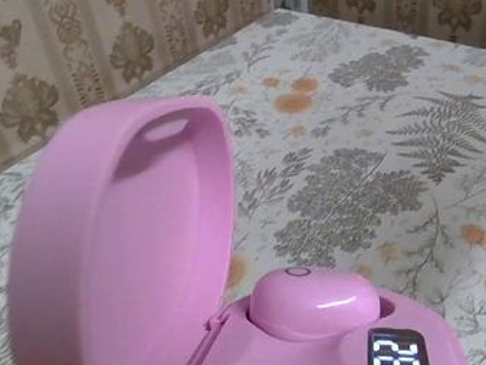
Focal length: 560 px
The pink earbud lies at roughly 9 cm from the camera.
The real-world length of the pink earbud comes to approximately 2 cm.
